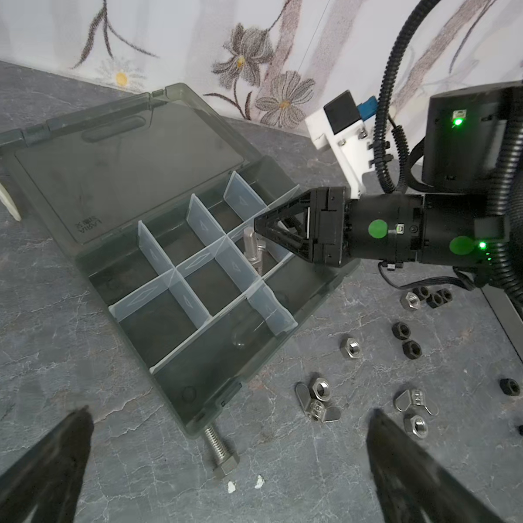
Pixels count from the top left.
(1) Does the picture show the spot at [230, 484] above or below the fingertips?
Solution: below
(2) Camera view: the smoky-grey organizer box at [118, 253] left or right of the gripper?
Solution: left
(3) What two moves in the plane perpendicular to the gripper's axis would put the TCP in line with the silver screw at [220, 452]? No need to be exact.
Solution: 1 cm left, 20 cm down
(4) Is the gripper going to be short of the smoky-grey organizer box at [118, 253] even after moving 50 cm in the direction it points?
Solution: no
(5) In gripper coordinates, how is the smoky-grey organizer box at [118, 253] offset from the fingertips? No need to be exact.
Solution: 12 cm left, 6 cm down, 24 cm forward
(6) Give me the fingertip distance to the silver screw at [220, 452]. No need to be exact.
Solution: about 23 cm
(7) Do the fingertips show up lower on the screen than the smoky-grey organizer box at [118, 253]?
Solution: yes
